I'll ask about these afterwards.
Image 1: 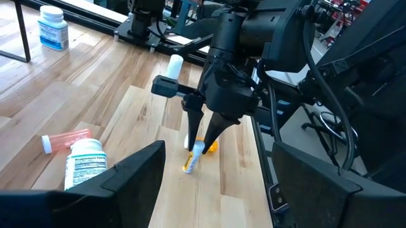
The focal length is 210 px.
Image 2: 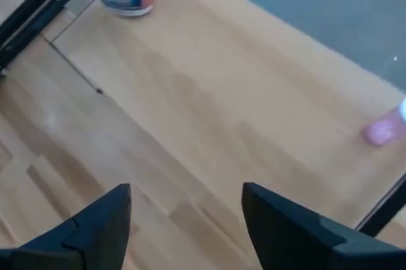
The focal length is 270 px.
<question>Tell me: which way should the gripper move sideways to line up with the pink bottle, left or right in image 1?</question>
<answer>left</answer>
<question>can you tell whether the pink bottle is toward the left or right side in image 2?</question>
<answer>right</answer>
